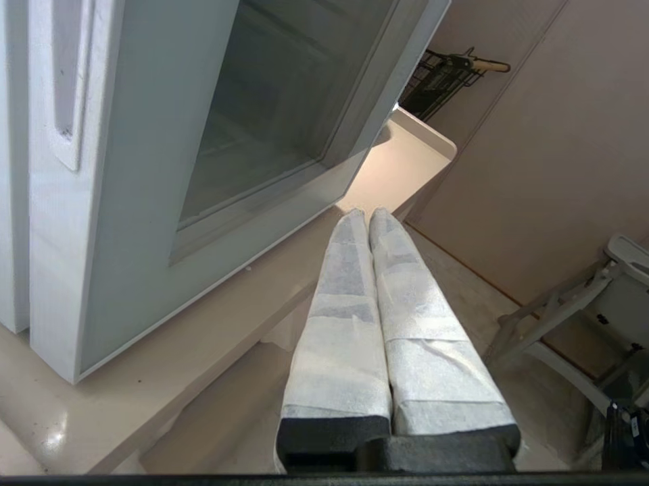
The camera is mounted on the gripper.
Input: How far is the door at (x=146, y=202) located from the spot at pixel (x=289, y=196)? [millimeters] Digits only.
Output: 195
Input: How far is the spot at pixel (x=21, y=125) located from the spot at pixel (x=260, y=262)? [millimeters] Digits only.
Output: 275
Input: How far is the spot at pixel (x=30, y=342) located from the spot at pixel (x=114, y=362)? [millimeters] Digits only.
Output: 55
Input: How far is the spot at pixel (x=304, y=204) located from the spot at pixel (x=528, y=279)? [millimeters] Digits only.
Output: 2082
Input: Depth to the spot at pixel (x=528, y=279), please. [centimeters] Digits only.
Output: 223.0
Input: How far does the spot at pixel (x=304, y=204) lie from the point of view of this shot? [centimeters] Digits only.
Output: 45.5
